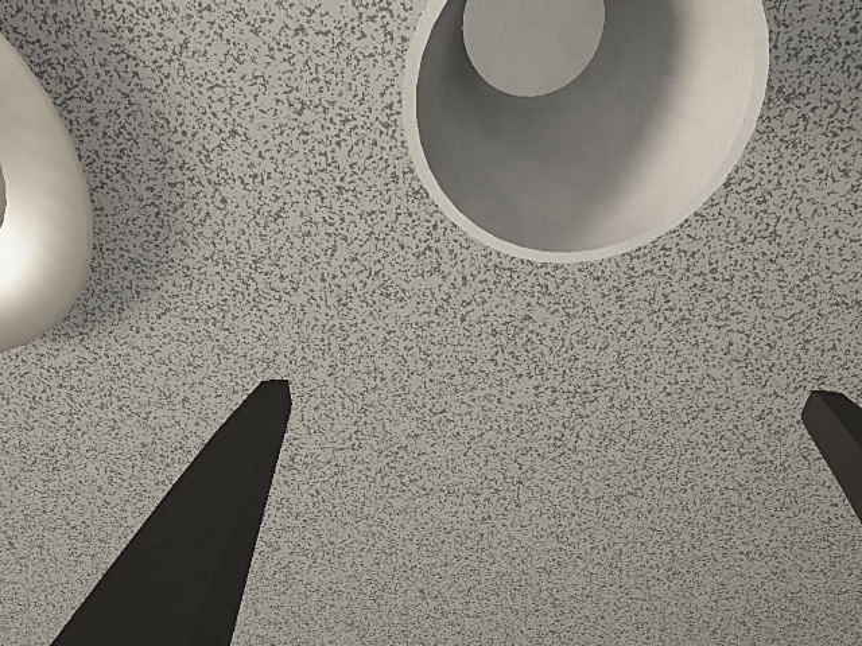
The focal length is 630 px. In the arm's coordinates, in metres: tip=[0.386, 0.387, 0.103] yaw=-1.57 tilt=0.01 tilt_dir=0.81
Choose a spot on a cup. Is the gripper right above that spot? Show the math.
Cup: pixel (581, 116)
Where the gripper would land: (500, 147)
Error right in the picture ≈ 0.023 m
Error up in the picture ≈ 0.021 m
Picture right, in the arm's axes = (cos(yaw), sin(yaw)) = (cos(-1.57), sin(-1.57)) = (0.001, -1.000)
Picture up, in the arm's axes = (-sin(yaw), cos(yaw)) = (1.000, 0.001)
Move = error right * picture right + error up * picture up = 0.023 * (0.001, -1.000) + 0.021 * (1.000, 0.001) = (0.021, -0.023) m
Target = tip + move = (0.386, 0.387) + (0.021, -0.023) = (0.407, 0.364) m
Distance to move = sqrt(0.021^2 + (-0.023)^2) = 0.031 m
Lined up (within 0.02 m)? 0.031 >= 0.02, so no
